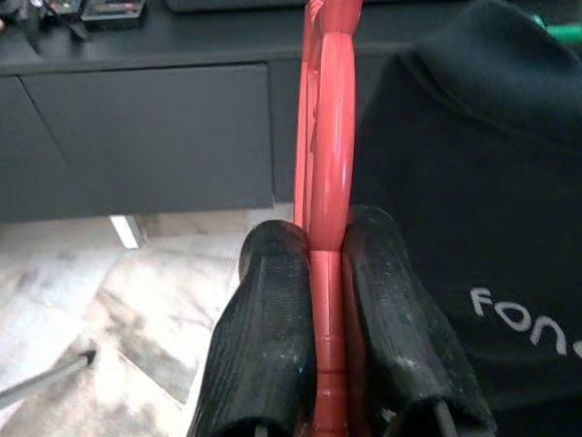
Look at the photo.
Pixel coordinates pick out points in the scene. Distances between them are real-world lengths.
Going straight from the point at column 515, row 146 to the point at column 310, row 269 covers 170 mm.
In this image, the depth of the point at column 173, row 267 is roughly 985 mm.
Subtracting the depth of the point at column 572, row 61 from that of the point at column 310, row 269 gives -107 mm.
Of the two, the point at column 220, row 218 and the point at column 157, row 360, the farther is the point at column 220, row 218.
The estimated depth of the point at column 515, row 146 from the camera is 202 mm.
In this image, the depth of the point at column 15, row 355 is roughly 846 mm.
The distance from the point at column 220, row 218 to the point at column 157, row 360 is 401 mm.
